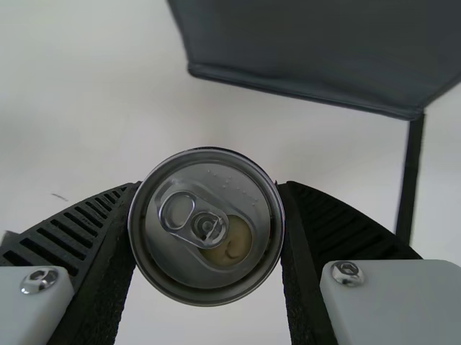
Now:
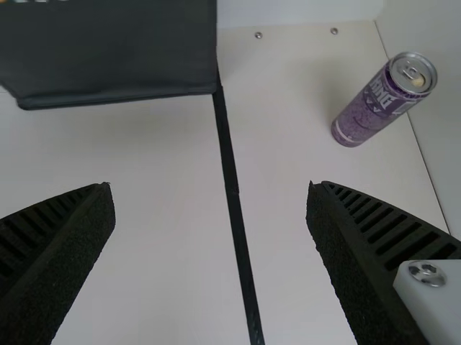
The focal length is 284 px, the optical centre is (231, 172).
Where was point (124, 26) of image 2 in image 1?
[378, 16]
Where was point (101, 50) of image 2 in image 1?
[321, 37]
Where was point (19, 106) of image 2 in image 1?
[188, 71]
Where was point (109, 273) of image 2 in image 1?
hidden
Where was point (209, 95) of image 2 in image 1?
[406, 121]
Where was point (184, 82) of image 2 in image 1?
[385, 98]
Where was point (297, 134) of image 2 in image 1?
out of view
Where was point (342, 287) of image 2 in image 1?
on the gripper
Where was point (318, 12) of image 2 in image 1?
out of view
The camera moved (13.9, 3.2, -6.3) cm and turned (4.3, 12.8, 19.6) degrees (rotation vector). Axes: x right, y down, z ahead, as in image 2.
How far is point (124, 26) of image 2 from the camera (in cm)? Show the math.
Same point in image 1: (378, 16)
Lens distortion: small
With the camera's turn undone = (378, 16) rotated by (-4.3, -12.8, -19.6) degrees = (252, 25)
Shift in x = 252 - 124 = 128 px
Pixels from centre = 252 - 231 = 21 px
Depth = (focal length × move right - pixels from centre × move ahead) / shift = (284 × 13.9 - 21 × (-6.3)) / 128 = (3947.6 - (-132.3)) / 128 = 4079.9 / 128 = 31.9 cm
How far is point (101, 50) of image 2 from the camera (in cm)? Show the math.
Same point in image 1: (321, 37)
Lens distortion: small
With the camera's turn undone = (321, 37) rotated by (-4.3, -12.8, -19.6) degrees = (211, 55)
Shift in x = 211 - 101 = 110 px
Pixels from centre = 211 - 231 = -20 px
Depth = (focal length × move right - pixels from centre × move ahead) / shift = (284 × 13.9 - (-20) × (-6.3)) / 110 = (3947.6 - 126) / 110 = 3821.6 / 110 = 34.7 cm
